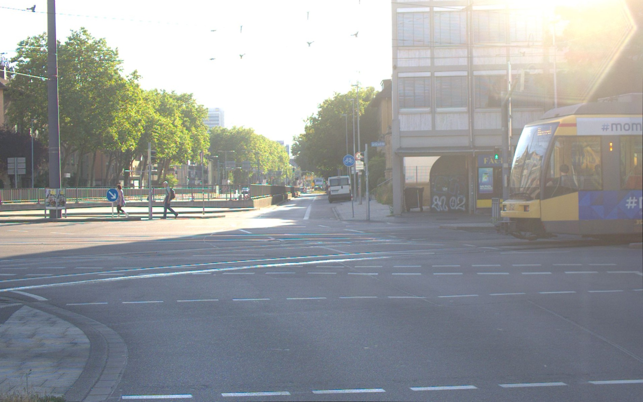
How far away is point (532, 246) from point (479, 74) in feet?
98.3

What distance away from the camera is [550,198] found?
2582 centimetres

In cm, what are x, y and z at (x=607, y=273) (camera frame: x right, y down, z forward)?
(468, 123, 1864)

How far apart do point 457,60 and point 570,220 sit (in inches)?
1179

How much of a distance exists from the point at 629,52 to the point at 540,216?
24600 millimetres

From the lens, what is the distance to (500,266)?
20134 mm

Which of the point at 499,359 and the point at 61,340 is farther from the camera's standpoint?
the point at 61,340

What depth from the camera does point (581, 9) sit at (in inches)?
1926

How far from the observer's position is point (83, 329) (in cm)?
1194

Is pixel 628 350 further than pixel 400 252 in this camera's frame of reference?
No

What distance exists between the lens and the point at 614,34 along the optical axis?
47.7 metres

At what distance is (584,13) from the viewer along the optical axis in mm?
48820

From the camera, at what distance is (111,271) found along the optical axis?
20057mm

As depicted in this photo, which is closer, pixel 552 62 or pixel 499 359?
pixel 499 359

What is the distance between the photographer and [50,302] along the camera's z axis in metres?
14.8

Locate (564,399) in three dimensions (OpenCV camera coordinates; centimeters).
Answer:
(175, 144, 819)

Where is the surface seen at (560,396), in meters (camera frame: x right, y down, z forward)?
(1.74, 1.42, 8.25)

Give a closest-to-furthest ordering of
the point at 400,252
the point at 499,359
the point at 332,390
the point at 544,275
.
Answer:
the point at 332,390 → the point at 499,359 → the point at 544,275 → the point at 400,252

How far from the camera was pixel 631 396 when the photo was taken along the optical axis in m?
8.30

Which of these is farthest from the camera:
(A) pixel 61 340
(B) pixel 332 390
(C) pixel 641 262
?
(C) pixel 641 262

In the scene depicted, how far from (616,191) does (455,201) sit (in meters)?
32.4

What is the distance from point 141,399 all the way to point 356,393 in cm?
155

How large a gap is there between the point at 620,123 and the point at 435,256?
5.82m
